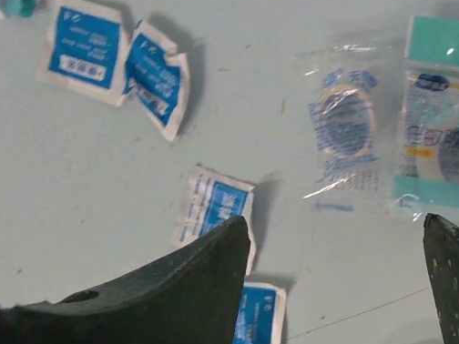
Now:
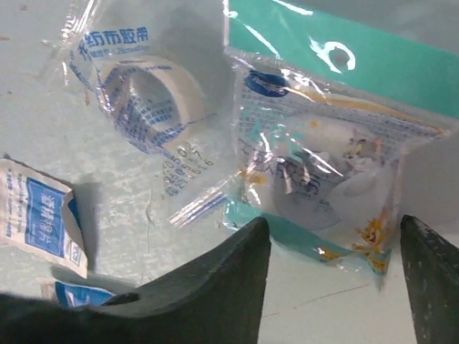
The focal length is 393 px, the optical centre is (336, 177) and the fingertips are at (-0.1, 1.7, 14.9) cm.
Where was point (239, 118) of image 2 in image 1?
[409, 112]
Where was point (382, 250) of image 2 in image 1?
out of view
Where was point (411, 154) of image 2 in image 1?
out of view
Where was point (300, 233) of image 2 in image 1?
out of view
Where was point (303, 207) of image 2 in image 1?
out of view
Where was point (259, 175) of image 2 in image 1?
[428, 149]
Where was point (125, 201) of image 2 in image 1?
[298, 196]
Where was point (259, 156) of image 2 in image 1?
[429, 133]
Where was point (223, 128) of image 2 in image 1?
[393, 128]
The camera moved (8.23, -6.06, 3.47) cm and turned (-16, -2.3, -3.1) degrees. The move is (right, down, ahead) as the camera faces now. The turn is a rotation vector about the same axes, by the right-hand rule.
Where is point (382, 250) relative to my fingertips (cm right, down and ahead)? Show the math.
Match in image 1: out of view, so can't triangulate
Estimated depth: about 13.7 cm
Right of the camera = (x - centre x) * depth / focal length = (382 - 336) * 13.7 / 393 = 1.6 cm
Down from the camera = (y - centre y) * depth / focal length = (250 - 177) * 13.7 / 393 = 2.5 cm
From the fingertips = (right, down, depth) - fingertips = (1.6, 2.5, 13.7) - (-0.1, 1.7, 14.9) = (1.7, 0.8, -1.2) cm
Between the fingers? yes
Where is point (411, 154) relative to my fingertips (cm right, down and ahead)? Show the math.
Match in image 1: out of view, so can't triangulate
Estimated depth: about 14.0 cm
Right of the camera = (x - centre x) * depth / focal length = (411 - 336) * 14.0 / 393 = 2.7 cm
Down from the camera = (y - centre y) * depth / focal length = (154 - 177) * 14.0 / 393 = -0.8 cm
From the fingertips = (right, down, depth) - fingertips = (2.7, -0.8, 14.0) - (-0.1, 1.7, 14.9) = (2.8, -2.5, -0.9) cm
Between the fingers? no
